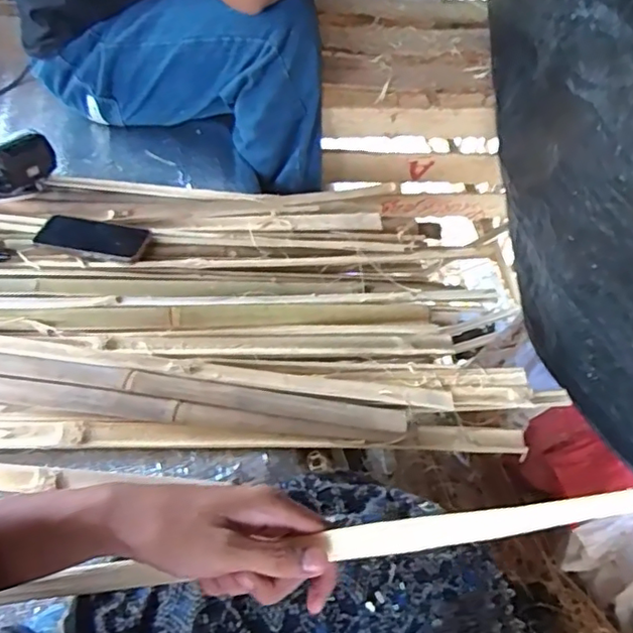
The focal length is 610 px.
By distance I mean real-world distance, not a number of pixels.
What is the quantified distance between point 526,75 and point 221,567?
3.013ft

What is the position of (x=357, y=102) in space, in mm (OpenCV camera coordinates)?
(71, -372, 1060)

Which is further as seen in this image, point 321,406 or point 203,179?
point 203,179

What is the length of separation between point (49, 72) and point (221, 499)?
2.992ft

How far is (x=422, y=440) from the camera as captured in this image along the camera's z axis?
2.588ft

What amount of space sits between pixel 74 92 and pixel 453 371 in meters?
0.794

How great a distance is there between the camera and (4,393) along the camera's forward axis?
740mm

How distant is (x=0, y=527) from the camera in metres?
0.392

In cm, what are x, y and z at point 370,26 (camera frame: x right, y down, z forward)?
(10.3, -55.3, 116.5)

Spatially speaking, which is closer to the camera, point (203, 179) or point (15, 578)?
point (15, 578)

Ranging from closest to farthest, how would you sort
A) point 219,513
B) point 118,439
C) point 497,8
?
1. point 219,513
2. point 118,439
3. point 497,8

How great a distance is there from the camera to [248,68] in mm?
922

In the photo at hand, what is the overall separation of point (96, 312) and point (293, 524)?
0.517 metres

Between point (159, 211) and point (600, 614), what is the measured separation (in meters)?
1.032

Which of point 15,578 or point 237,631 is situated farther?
point 237,631

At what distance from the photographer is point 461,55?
3.780 feet

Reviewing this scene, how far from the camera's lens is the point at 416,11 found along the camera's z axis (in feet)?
3.998

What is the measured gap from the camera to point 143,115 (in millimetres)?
1066

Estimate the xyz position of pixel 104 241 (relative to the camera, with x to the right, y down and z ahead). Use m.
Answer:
(-0.312, -0.111, 0.899)

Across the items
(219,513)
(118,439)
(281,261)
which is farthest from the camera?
(281,261)

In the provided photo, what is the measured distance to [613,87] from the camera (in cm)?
77.3

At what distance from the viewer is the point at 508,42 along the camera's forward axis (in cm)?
100.8

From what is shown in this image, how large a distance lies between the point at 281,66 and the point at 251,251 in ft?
0.921
